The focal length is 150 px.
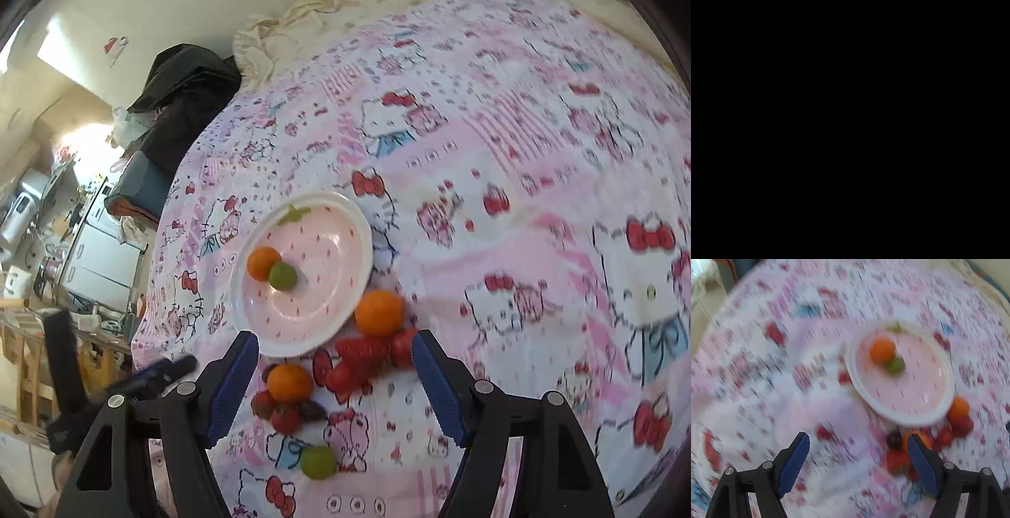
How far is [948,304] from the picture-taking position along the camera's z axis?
1.114ft

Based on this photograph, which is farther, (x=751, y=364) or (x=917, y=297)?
(x=917, y=297)

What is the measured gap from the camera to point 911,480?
0.513ft

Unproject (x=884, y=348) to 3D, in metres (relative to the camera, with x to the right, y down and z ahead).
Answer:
(0.049, -0.059, 0.208)

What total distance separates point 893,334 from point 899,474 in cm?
23.8

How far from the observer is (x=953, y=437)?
0.182 m

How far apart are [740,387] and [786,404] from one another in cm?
9.0

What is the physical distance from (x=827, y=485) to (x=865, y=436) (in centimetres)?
8.1

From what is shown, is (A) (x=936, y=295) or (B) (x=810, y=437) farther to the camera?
(A) (x=936, y=295)

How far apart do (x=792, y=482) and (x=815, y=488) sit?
10.3 cm

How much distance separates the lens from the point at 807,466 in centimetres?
15.7

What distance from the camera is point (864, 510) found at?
129 mm

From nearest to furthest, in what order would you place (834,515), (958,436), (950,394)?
(834,515) < (958,436) < (950,394)

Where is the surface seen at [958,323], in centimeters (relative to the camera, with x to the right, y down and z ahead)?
(30.4, -19.1, 30.8)

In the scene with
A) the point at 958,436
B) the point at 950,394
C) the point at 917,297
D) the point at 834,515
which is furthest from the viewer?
the point at 917,297

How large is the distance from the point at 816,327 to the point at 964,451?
1.104 feet

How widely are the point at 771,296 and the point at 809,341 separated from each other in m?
0.143

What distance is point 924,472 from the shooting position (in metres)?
0.070

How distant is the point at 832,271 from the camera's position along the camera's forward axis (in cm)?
30.7

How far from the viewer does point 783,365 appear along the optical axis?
206mm

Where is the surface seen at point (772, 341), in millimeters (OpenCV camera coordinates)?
(-120, -72, 199)

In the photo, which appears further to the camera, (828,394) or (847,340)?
(847,340)

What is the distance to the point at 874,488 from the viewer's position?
0.493 ft
